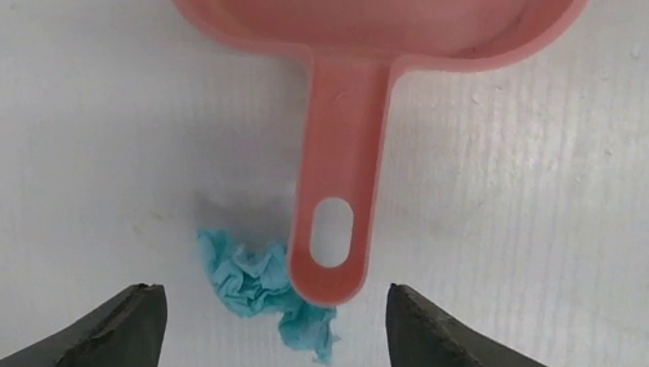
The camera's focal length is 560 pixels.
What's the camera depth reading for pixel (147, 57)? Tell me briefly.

Roughly 22.4 centimetres from the viewpoint.

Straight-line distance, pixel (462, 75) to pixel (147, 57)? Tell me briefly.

Looks like 12.2 centimetres.

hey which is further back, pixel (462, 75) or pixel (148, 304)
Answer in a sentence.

That would be pixel (462, 75).

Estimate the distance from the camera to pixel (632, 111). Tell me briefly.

20.7 centimetres from the camera.

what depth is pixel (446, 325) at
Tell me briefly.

11.0 centimetres from the camera.

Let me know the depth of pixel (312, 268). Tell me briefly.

Looks like 18.2 centimetres.

